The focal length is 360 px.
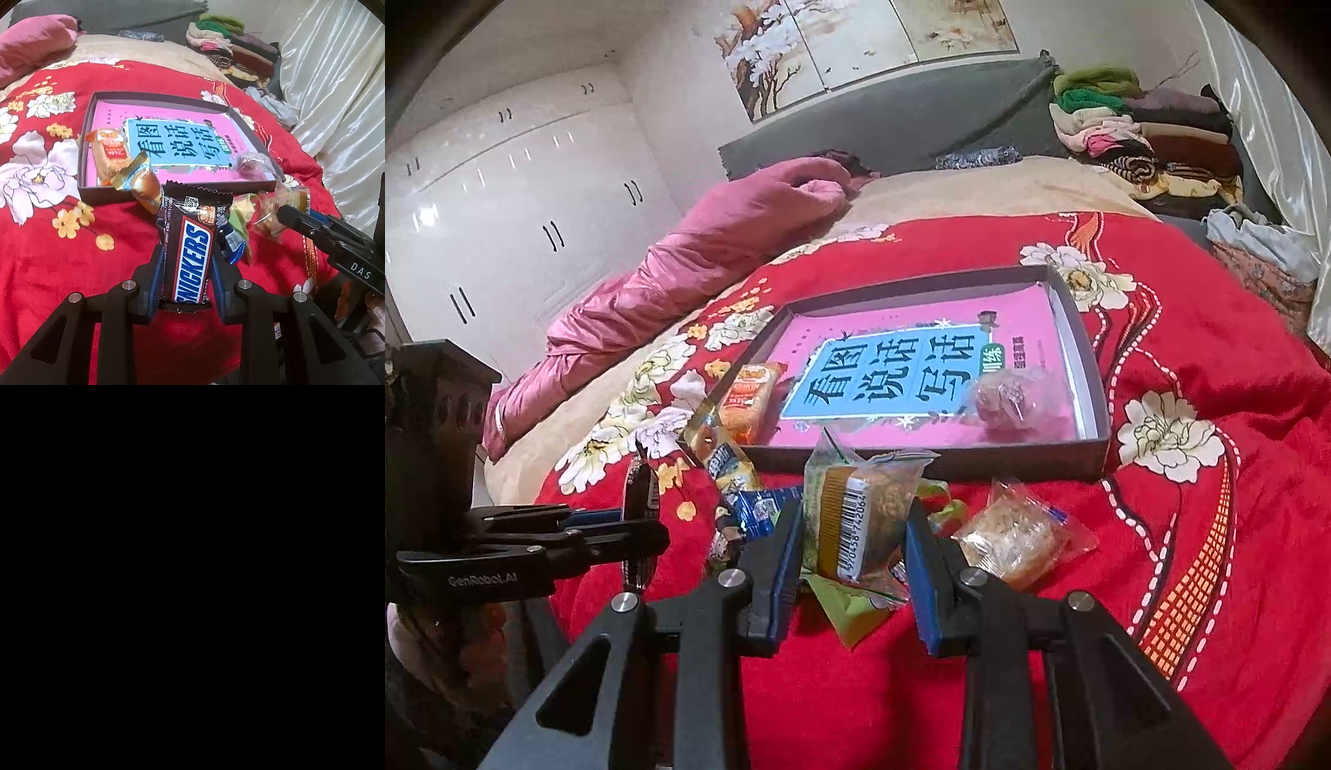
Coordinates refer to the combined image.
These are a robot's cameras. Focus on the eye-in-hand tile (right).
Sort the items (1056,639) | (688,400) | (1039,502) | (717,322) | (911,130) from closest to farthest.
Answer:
(1056,639)
(1039,502)
(688,400)
(717,322)
(911,130)

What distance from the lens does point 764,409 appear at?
288mm

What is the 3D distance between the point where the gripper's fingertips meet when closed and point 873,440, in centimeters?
11.5

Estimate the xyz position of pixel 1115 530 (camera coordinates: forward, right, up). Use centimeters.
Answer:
(13.3, 12.4, -5.5)

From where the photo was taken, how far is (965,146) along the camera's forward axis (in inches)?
57.45

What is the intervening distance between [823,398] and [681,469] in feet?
0.424

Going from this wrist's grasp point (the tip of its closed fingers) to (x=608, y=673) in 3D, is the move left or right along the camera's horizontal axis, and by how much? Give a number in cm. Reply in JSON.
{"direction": "left", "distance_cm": 4.7}

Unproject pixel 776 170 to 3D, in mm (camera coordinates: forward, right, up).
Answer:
(1035, -266, 849)

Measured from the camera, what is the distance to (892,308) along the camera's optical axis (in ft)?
1.226

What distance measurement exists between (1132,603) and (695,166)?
3.144 meters

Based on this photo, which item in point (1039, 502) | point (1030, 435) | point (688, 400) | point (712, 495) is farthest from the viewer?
point (688, 400)

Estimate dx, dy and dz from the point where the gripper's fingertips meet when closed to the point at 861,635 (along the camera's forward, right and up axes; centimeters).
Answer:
(2.3, 0.3, -6.9)

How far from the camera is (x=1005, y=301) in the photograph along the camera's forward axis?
31.2 centimetres

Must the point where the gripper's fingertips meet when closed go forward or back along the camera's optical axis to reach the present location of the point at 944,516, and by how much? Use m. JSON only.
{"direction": "forward", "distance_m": 0.042}

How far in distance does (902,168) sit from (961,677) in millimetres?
2139

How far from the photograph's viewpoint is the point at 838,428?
0.865ft

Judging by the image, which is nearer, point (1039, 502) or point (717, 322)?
point (1039, 502)

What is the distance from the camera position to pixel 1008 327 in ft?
0.933

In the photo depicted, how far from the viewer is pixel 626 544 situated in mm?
135

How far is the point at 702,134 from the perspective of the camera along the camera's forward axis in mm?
1939

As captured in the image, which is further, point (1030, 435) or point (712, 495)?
point (712, 495)

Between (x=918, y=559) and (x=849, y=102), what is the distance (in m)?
2.352

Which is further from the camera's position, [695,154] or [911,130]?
[695,154]

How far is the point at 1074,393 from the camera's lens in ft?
0.674

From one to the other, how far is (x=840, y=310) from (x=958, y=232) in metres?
0.284

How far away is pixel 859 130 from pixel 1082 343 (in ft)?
6.915

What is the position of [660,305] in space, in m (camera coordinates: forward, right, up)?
(0.705, -0.433, 0.243)
